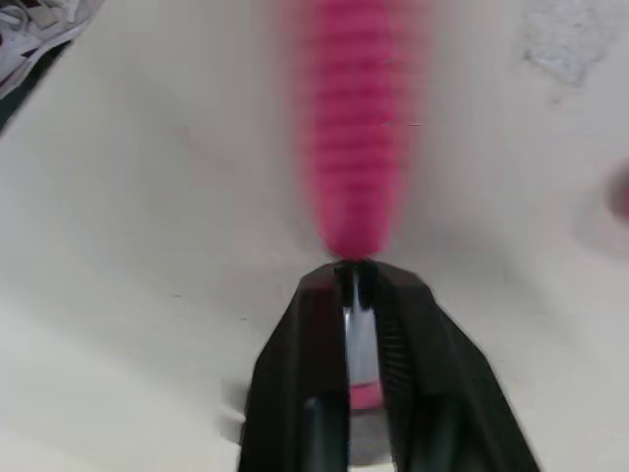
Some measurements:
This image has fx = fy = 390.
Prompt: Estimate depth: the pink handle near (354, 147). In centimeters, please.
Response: 7.6

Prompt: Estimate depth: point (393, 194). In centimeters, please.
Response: 8.4

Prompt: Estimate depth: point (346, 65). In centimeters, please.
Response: 6.7

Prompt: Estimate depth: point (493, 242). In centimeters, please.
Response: 10.4

